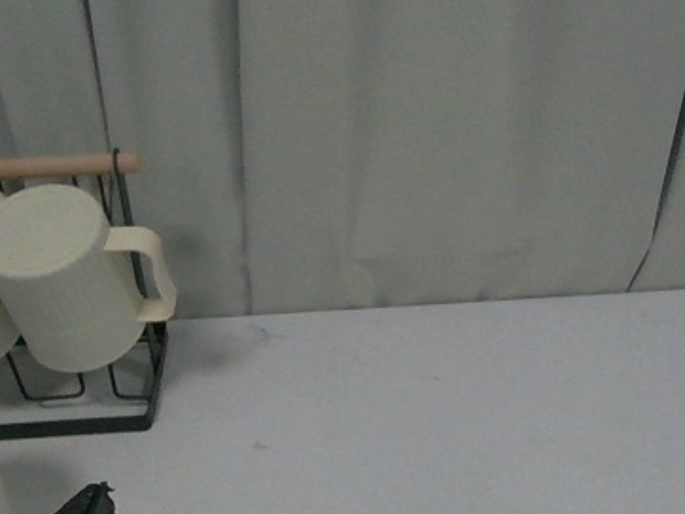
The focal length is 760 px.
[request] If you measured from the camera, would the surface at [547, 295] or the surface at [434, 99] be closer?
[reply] the surface at [434, 99]
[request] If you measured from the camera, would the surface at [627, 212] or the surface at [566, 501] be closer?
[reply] the surface at [566, 501]
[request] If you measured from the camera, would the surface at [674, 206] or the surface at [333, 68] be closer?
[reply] the surface at [333, 68]
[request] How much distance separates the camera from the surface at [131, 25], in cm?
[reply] 50.1 cm
